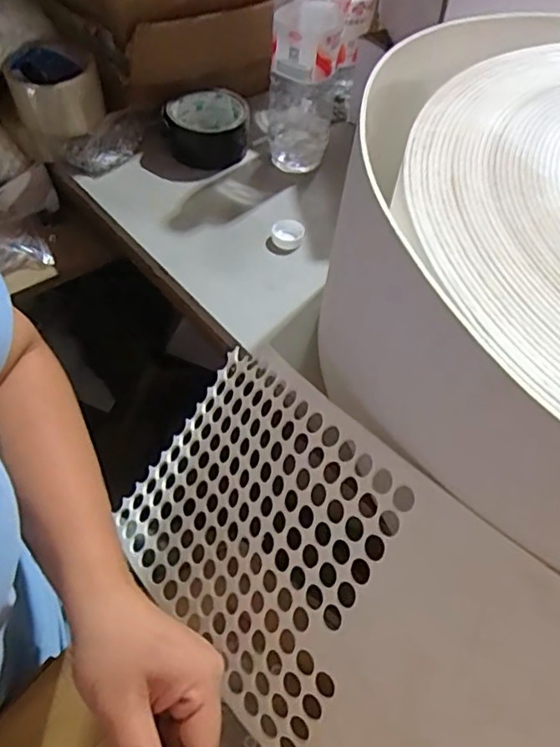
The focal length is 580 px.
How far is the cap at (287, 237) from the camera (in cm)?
57.3
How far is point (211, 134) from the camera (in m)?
0.64
